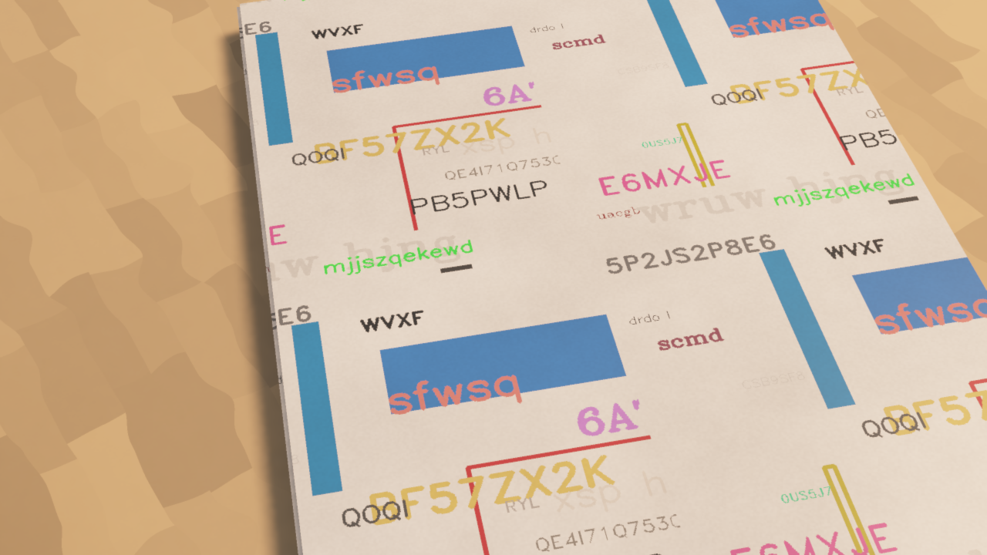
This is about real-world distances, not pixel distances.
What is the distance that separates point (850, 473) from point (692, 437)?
0.033m

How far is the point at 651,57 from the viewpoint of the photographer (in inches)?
15.70

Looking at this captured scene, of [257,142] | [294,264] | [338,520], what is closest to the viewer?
[338,520]

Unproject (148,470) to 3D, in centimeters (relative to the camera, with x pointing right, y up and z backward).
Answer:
(-7.6, -4.2, -31.9)

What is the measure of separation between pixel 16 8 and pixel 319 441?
0.665 feet

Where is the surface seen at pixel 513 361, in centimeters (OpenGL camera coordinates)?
(0.5, -1.9, -32.5)

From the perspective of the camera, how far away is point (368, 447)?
31.0 centimetres

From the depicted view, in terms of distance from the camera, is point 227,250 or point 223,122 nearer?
point 227,250

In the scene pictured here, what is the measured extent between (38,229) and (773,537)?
7.93 inches

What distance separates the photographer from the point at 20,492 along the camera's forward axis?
0.315 metres

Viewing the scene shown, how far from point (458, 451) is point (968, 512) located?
10.6 cm

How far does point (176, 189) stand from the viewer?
1.249ft

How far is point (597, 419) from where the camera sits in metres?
0.313

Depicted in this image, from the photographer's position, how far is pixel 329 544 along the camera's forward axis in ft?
0.962

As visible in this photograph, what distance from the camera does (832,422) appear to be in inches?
12.25

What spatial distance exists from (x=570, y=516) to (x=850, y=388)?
2.77 inches

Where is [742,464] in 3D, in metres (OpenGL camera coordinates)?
(0.052, -0.039, -0.304)

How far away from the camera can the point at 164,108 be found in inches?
15.89

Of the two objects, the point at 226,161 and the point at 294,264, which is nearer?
the point at 294,264

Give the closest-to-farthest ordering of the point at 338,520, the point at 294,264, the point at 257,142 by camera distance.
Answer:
1. the point at 338,520
2. the point at 294,264
3. the point at 257,142

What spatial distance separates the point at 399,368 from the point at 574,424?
4.2 centimetres

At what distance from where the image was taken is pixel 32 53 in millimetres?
422

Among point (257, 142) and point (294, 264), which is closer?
point (294, 264)
